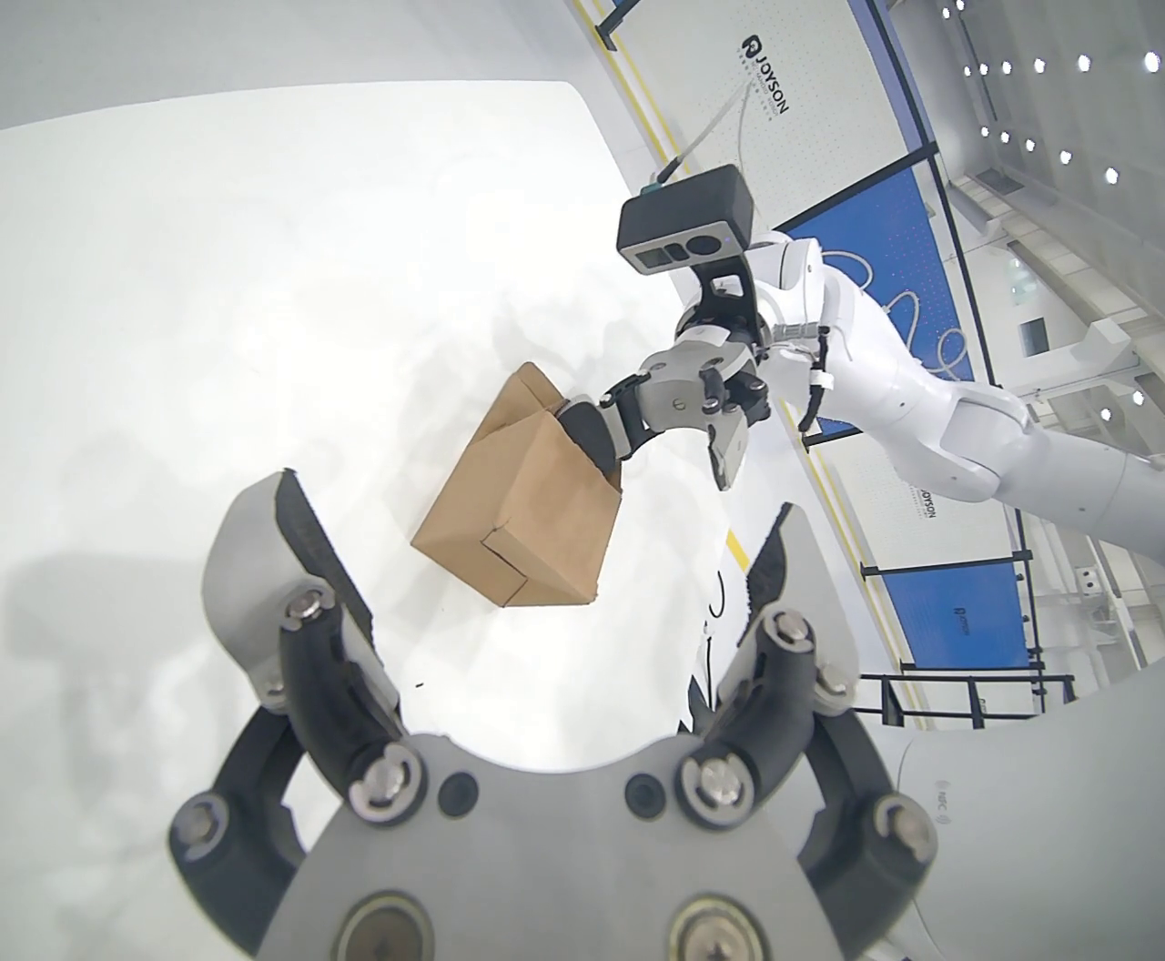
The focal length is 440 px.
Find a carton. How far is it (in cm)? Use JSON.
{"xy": [536, 554], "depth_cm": 22.6}
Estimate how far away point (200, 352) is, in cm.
19.3
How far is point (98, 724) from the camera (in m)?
0.142
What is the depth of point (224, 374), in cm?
19.9
